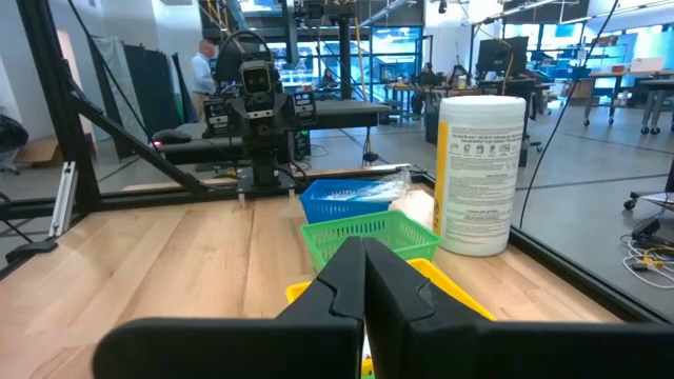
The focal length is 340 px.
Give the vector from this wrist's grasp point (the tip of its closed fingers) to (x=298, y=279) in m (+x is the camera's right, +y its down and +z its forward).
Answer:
(-0.056, 0.095, 0.329)

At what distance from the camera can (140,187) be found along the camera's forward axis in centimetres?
78.0

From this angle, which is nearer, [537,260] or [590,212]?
[537,260]

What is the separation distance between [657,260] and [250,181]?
2.37m

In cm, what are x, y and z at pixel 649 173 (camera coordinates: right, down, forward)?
(321.0, -18.3, 343.1)

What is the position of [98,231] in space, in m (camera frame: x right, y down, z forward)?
(-0.419, 0.071, 0.601)

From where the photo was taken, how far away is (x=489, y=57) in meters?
3.68

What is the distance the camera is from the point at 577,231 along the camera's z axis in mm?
2297

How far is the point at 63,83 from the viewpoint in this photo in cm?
61.1

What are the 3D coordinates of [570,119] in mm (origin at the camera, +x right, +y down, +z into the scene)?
(3894, -1181, 5558)

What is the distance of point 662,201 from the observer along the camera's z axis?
236.8 centimetres

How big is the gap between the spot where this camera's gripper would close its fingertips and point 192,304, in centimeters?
35.2

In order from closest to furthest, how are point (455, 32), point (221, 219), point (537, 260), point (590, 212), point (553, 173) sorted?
point (537, 260) < point (221, 219) < point (590, 212) < point (553, 173) < point (455, 32)

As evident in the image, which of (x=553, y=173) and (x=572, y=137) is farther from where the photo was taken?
(x=572, y=137)

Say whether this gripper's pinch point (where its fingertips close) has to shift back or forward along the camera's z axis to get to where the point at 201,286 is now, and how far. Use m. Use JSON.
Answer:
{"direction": "forward", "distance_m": 0.318}

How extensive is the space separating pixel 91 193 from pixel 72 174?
0.05m

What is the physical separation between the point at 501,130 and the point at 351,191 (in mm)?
291

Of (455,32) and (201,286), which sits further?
(455,32)

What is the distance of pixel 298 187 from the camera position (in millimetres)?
758

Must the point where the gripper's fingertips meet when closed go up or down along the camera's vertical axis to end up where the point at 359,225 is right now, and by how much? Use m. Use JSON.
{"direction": "down", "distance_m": 0.031}

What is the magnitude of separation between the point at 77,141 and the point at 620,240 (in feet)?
9.18

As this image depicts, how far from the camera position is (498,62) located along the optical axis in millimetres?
3643

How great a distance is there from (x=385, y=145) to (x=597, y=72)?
3266 millimetres

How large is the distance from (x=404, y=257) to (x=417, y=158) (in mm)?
3498

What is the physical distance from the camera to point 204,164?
1090 mm

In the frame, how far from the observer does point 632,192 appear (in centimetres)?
291.1

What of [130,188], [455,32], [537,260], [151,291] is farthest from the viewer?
[455,32]
